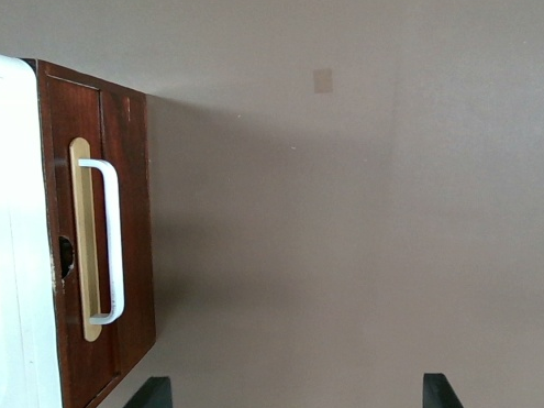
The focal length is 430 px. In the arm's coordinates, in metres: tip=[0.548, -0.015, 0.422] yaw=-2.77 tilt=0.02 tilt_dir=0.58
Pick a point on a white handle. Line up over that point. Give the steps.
White handle: at (110, 239)
Where the gripper would land: (320, 211)
Offset right in the picture ≈ -0.211 m
Offset up in the picture ≈ -0.006 m
Picture right, in the arm's axes = (cos(yaw), sin(yaw)) = (cos(-2.77), sin(-2.77)) = (-0.932, -0.363)
Picture up, in the arm's axes = (-sin(yaw), cos(yaw)) = (0.363, -0.932)
Move = offset right × picture right + offset up × picture up = -0.211 × (-0.932, -0.363) + (-0.006) × (0.363, -0.932) = (0.194, 0.082) m
Target = tip + move = (0.548, -0.015) + (0.194, 0.082) = (0.742, 0.067) m
Length of the move = √(0.194² + 0.082²) = 0.211 m
Already lined up (within 0.02 m)? 0.211 ≥ 0.02, so no
